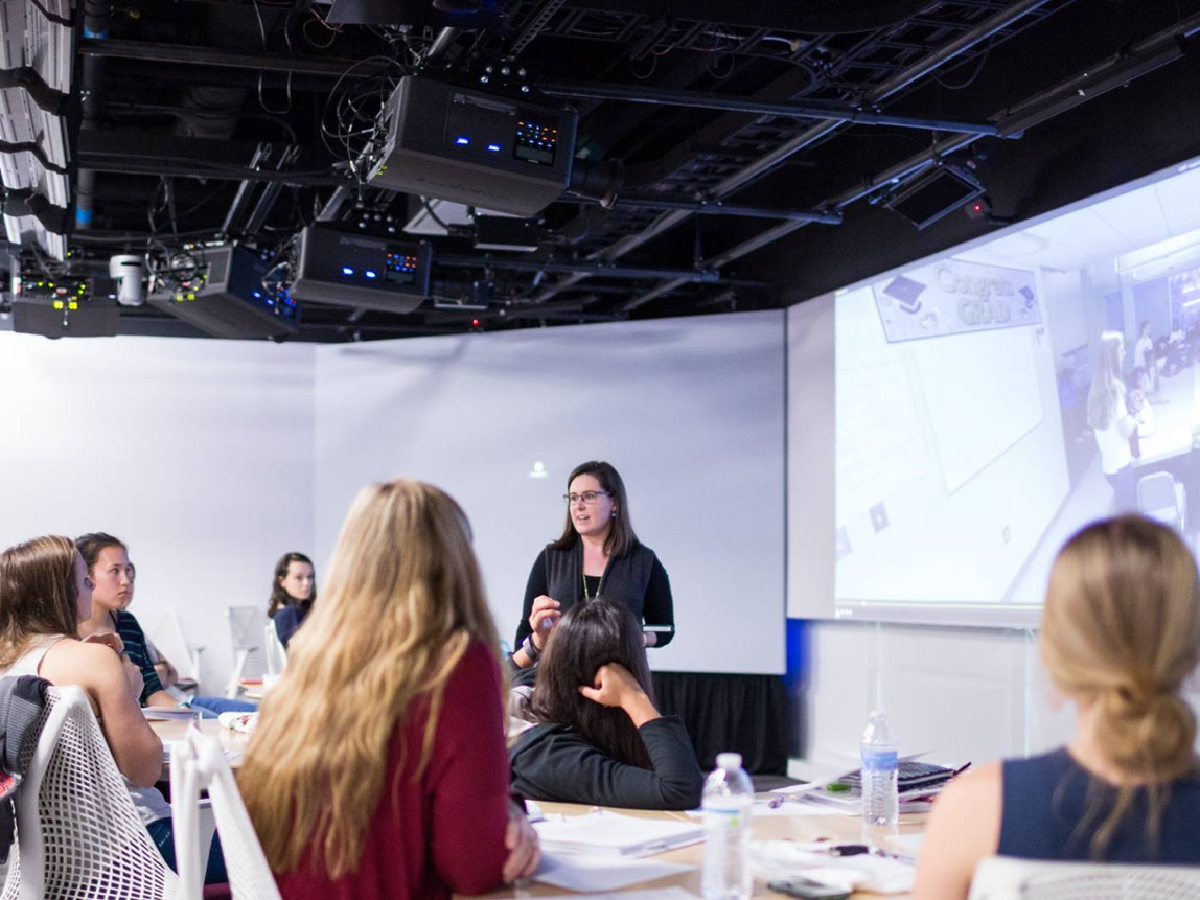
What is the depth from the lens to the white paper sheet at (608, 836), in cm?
244.3
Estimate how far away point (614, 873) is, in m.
2.160
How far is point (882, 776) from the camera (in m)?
2.662
